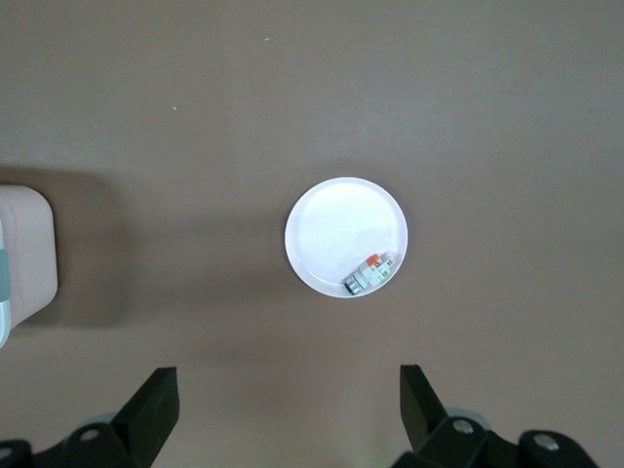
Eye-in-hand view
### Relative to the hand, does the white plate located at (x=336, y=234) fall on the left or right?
right

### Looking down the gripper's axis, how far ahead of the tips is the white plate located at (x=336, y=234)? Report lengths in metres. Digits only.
0.419

